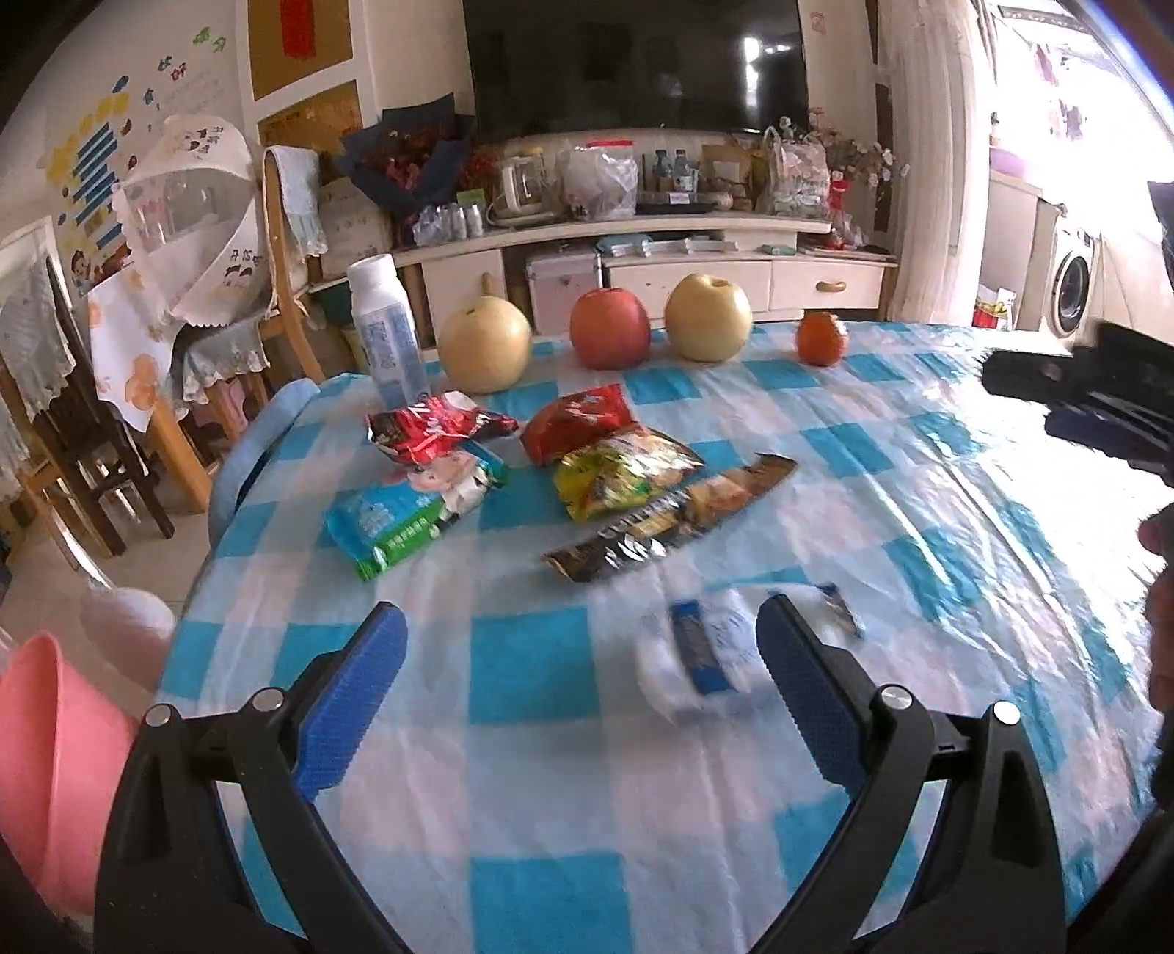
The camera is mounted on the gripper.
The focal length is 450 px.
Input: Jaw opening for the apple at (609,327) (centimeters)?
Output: Looks like 7.0 cm.
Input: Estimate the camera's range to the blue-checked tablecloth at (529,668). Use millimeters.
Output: Around 183 mm.
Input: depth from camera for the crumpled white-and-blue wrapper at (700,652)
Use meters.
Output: It's about 0.159 m away.
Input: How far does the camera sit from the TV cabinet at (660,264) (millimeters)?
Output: About 1252 mm from the camera.
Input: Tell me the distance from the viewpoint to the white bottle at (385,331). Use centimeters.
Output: About 32.2 cm from the camera.
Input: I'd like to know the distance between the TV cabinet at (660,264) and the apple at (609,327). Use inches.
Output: 41.8 in
